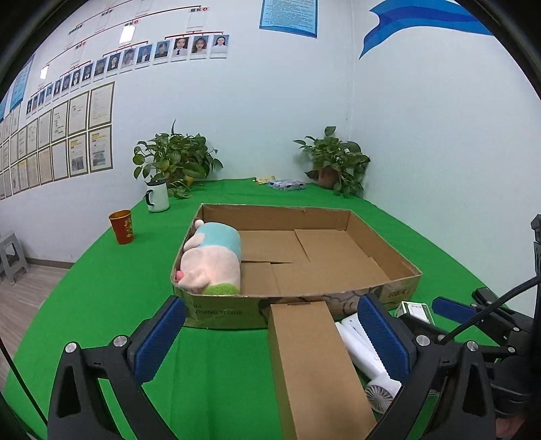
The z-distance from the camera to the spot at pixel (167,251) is 17.8 inches.
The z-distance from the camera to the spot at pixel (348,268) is 16.6 inches.
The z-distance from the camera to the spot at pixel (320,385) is 5.8 inches.
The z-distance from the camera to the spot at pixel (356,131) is 44.2 inches.
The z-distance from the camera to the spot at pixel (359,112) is 41.4 inches.
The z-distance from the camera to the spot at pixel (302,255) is 18.2 inches.
